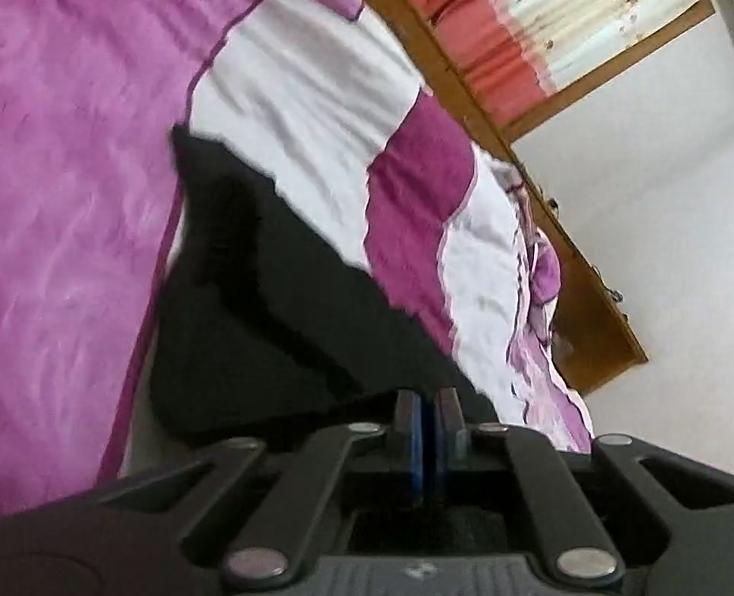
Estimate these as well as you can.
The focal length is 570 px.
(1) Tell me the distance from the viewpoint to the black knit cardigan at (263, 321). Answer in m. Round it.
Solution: 0.35 m.
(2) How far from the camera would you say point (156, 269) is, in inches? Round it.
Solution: 12 in.
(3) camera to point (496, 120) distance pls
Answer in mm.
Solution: 3060 mm.
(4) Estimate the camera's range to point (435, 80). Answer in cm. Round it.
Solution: 262 cm.
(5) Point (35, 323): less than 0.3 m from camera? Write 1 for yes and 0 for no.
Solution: 1
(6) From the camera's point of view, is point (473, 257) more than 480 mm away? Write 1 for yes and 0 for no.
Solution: 1
